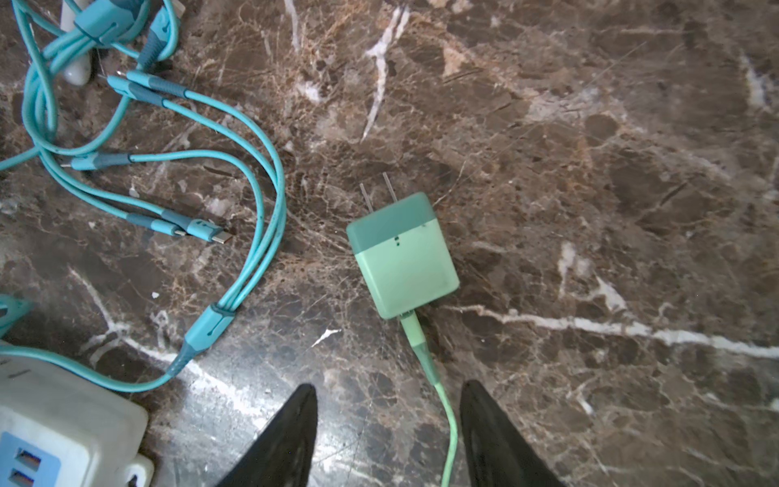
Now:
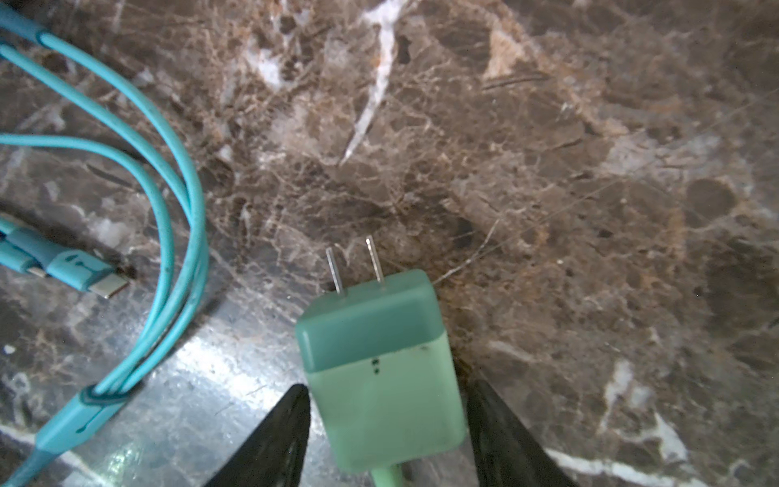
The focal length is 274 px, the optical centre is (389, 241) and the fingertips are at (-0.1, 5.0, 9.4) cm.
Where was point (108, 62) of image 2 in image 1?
[219, 101]
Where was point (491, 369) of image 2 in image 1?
[476, 261]
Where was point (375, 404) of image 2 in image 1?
[399, 265]
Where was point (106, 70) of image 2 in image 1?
[220, 104]
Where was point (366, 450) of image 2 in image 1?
[397, 296]
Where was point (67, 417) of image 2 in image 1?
[204, 321]
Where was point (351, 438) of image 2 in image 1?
[386, 289]
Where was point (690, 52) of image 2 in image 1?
[567, 41]
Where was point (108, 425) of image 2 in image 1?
[221, 339]
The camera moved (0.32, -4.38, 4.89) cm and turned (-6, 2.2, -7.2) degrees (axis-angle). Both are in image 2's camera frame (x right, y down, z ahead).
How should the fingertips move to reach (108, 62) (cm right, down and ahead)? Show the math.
Match in image 1: (219, 101)
Lens distortion: small
Without the rotation = (219, 101) rotated by (6, -2.2, 7.2) degrees = (215, 35)
Shift in x = 215 - 108 = 107 px
Pixels from centre = 215 - 389 = -174 px
Depth = (focal length * move right - pixels from centre * move ahead) / shift = (274 * 0.32 - (-174) * 4.89) / 107 = (87.68 - (-850.86)) / 107 = 938.54 / 107 = 8.8 cm
Right of the camera ≈ -9.0 cm
Down from the camera ≈ -5.4 cm
Offset = (right, down, depth) - fingertips = (-9.0, -5.4, 8.8) - (-0.1, 5.0, 9.4) = (-8.9, -10.4, -0.6) cm
Between the fingers? no
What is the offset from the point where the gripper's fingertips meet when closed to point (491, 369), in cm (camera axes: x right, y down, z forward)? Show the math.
Match in image 1: (476, 261)
Lens distortion: small
Without the rotation = (476, 261) rotated by (6, -2.2, 7.2) degrees = (463, 242)
Shift in y = 242 - 369 = -127 px
Pixels from centre = 242 - 241 = 1 px
Depth = (focal length * move down - pixels from centre * move ahead) / shift = (274 * (-4.38) - 1 * 4.89) / (-127) = (-1200.12 - 4.89) / (-127) = -1205.01 / (-127) = 9.5 cm
Right of the camera ≈ 3.5 cm
Down from the camera ≈ 4.1 cm
Offset = (right, down, depth) - fingertips = (3.5, 4.1, 9.5) - (-0.1, 5.0, 9.4) = (3.6, -0.9, 0.1) cm
Between the fingers? maybe
